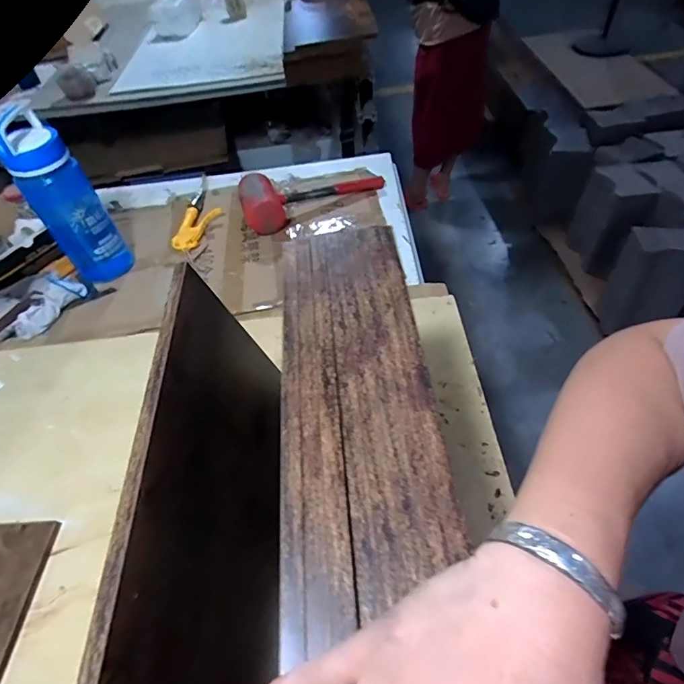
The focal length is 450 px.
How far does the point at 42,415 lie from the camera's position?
0.723 m

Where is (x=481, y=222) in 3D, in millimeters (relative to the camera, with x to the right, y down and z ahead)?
(668, -568, 2136)

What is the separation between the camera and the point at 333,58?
1196 millimetres

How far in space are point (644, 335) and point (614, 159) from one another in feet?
5.359

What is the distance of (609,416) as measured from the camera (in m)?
0.255

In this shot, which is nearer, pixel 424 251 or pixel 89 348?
pixel 89 348

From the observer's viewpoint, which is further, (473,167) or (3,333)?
(473,167)

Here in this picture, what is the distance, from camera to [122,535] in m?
0.263

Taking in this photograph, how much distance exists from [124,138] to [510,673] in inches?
70.13

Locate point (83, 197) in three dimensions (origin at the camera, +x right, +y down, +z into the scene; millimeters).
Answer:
(-442, -247, 810)

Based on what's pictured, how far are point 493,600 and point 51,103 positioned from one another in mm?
1773

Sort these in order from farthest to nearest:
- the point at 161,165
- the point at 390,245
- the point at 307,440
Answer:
the point at 161,165
the point at 390,245
the point at 307,440

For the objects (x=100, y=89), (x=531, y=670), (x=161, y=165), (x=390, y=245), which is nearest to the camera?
(x=531, y=670)

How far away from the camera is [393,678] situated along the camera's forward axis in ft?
0.560

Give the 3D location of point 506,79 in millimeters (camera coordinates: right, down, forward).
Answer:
(712, -1122, 1939)

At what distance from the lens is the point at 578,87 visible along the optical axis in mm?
2209

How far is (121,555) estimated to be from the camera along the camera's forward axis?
255mm

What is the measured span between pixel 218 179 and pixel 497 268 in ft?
4.233

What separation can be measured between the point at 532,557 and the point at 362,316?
0.667 feet

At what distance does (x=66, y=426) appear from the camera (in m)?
0.716

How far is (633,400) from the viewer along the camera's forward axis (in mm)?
262

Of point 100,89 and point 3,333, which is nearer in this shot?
point 3,333

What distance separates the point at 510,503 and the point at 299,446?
351 mm
